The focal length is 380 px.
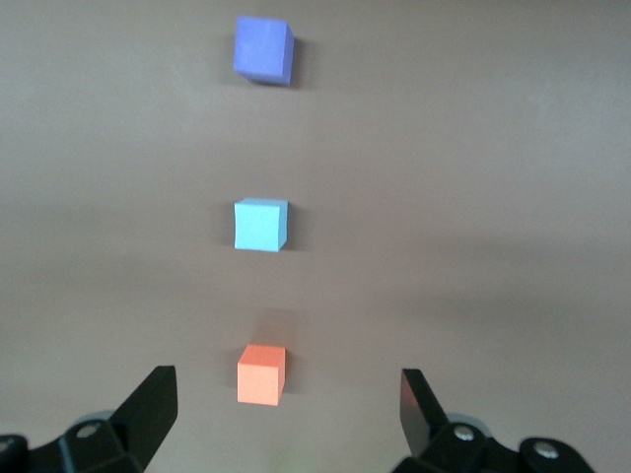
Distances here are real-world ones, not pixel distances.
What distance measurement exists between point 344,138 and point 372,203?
0.322 ft

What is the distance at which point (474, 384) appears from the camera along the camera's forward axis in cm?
59.4

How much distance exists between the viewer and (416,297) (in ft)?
1.863

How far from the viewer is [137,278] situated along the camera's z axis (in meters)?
0.595

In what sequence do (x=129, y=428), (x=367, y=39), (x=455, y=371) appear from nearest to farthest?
(x=129, y=428) < (x=367, y=39) < (x=455, y=371)

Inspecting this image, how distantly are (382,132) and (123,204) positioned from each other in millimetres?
393

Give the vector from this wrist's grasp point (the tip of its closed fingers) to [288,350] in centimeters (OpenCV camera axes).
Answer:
(-3.6, 11.9, 44.1)

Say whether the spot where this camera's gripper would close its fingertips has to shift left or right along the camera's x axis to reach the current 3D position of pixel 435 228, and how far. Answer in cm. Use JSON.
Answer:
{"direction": "right", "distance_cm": 17.7}

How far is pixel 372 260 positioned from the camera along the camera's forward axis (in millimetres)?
560

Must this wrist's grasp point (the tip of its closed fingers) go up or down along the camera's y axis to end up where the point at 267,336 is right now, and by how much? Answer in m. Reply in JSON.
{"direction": "down", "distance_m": 0.096}

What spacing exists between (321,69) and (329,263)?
0.884 ft

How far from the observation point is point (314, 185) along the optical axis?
21.32 inches

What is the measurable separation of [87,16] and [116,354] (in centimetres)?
50.9

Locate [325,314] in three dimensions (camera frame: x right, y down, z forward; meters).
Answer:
(0.012, 0.118, 0.586)

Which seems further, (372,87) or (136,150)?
(136,150)

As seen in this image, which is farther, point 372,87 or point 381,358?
point 381,358

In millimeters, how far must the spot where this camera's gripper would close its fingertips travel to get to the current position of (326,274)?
408

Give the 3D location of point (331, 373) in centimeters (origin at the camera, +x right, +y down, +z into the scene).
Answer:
(2.2, 21.7, 60.9)

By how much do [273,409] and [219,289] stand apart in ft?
0.739

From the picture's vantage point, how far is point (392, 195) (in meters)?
0.536

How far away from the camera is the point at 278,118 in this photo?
1.718 ft

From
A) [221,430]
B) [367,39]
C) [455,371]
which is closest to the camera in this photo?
[367,39]

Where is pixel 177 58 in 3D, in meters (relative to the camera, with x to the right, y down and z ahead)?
(-0.190, -0.244, 0.515)

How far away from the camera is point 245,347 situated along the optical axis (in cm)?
61.0

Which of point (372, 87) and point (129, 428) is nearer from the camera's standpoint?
point (129, 428)

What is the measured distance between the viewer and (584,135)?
1.636 feet

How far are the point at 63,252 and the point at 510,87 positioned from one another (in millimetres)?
693
